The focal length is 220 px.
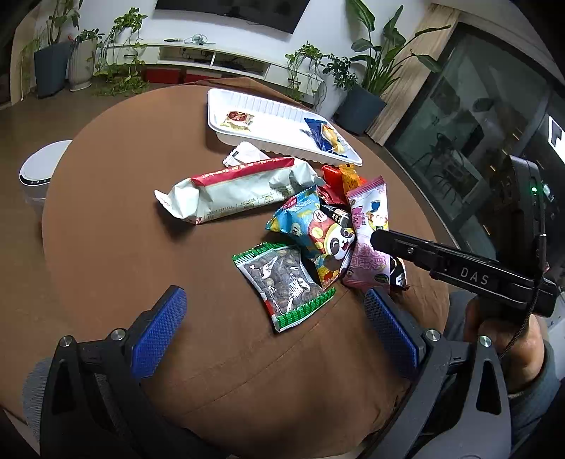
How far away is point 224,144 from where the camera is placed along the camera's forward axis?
0.321m

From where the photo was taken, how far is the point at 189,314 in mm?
156

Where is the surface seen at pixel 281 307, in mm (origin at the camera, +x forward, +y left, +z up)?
(172, -5, -67)

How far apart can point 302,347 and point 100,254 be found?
0.199 m

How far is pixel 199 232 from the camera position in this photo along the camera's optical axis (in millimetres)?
209

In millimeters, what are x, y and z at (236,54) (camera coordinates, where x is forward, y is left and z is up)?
(1457, 349, 1517)

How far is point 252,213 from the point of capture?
0.806 ft

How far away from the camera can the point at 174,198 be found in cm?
18.7

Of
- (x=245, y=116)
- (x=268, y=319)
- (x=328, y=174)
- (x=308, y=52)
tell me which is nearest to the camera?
(x=268, y=319)

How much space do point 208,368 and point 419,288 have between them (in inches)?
11.49

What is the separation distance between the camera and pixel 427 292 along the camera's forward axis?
0.262m

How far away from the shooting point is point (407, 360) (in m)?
0.061

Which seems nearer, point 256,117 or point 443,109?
point 256,117

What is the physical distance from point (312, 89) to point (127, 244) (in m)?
2.237

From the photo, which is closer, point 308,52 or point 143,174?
point 143,174

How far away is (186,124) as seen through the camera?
33.2 centimetres

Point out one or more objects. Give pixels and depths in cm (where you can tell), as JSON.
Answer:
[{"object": "round brown table", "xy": [141, 230], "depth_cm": 18.3}, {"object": "blue panda packet", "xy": [318, 230], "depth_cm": 20.6}, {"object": "green-edged nut packet", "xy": [283, 282], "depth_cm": 18.7}, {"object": "white bin", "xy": [39, 170]}, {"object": "long white-and-red packet", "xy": [240, 187], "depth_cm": 21.9}]

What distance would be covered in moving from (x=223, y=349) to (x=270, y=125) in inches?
15.89
